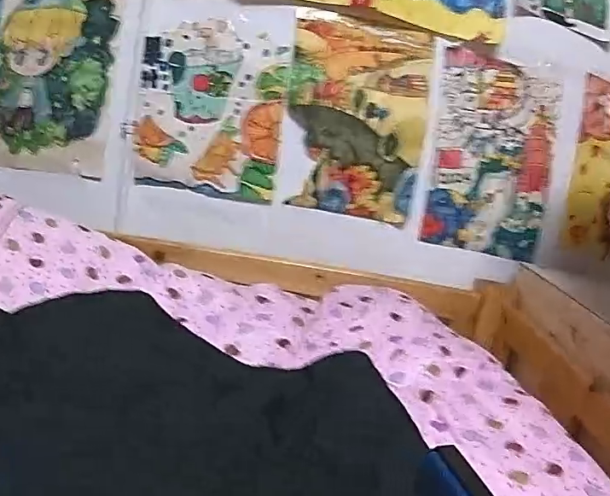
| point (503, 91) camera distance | 0.930 m |
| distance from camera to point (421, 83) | 0.920 m |
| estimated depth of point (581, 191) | 0.978 m |
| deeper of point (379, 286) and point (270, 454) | Point (379, 286) |
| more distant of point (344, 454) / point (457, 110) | Point (457, 110) |
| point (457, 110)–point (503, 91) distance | 0.107 m |
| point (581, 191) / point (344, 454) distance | 0.885 m |
